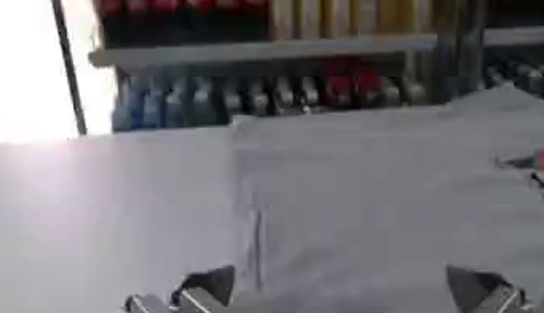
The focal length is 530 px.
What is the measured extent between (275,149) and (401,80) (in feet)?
3.36

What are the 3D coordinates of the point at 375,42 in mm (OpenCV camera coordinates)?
(268, -293, 1331)

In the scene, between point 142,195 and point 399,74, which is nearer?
point 142,195

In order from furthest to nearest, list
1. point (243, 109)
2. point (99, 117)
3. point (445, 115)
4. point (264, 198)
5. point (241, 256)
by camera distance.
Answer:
point (99, 117) > point (243, 109) > point (445, 115) > point (264, 198) > point (241, 256)

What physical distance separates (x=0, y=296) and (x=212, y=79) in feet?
4.02

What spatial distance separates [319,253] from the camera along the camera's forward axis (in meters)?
0.39

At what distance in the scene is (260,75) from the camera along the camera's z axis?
5.209 feet

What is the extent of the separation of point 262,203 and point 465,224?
17.0 cm

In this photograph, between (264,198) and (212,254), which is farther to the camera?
(264,198)

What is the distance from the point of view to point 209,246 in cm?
40.5

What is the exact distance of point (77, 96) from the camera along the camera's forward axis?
4.161 feet

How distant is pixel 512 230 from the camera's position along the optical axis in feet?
1.30

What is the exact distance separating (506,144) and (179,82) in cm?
109.2

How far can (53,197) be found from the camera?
493 mm

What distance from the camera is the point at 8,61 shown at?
1986 millimetres

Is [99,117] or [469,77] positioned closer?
[469,77]

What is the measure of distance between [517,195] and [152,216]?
1.034 feet

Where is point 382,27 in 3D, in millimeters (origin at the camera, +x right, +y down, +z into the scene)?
(290, -336, 1355)

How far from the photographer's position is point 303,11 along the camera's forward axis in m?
1.32

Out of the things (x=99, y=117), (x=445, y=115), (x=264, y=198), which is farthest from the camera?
(x=99, y=117)

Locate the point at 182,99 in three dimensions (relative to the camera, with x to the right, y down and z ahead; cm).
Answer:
(-22.9, -14.8, 139.1)

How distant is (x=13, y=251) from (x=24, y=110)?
183.0 centimetres

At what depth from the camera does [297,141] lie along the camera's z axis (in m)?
0.58
